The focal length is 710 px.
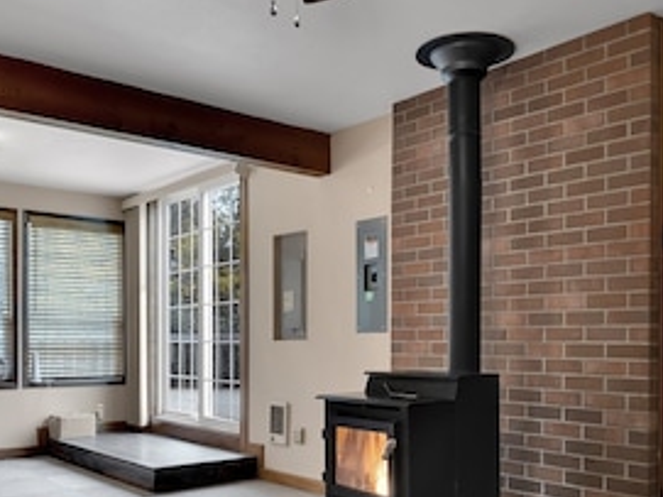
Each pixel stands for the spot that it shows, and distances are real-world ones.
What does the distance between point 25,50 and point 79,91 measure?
37cm

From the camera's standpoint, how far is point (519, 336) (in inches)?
144

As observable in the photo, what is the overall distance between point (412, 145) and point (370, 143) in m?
0.46

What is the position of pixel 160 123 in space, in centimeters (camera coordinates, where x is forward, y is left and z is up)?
(426, 98, 69)

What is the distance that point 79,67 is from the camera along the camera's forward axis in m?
3.88

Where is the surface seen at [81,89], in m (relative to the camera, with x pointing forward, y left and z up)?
(3.98, 1.32, 0.81)

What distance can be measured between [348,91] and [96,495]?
319 centimetres

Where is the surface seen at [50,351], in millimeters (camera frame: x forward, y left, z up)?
(6836, 2715, -1018)

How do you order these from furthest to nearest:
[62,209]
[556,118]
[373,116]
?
[62,209] > [373,116] > [556,118]

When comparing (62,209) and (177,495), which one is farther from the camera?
(62,209)

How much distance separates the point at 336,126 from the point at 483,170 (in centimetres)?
131

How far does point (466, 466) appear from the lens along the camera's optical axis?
3.03 meters

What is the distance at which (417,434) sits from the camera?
2891 millimetres

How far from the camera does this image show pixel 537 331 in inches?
141

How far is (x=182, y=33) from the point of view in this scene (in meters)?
3.48

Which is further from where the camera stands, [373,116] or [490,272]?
[373,116]

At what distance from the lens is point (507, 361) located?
145 inches

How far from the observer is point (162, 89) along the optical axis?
4216mm

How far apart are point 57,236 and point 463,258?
16.0ft

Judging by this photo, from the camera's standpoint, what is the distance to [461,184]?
3.51m

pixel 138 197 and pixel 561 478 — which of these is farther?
pixel 138 197

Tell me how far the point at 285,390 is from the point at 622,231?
2826 millimetres

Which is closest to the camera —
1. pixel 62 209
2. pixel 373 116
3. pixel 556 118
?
pixel 556 118
